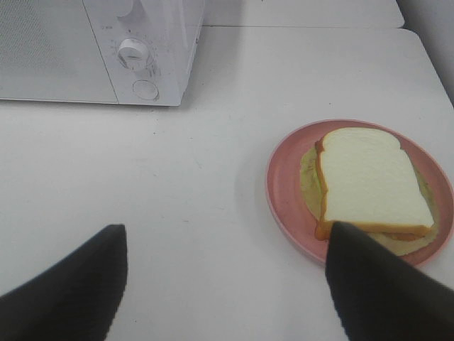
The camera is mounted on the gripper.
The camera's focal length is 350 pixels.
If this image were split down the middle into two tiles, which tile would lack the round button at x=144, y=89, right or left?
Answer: right
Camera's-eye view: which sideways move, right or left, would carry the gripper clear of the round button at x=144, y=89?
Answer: right
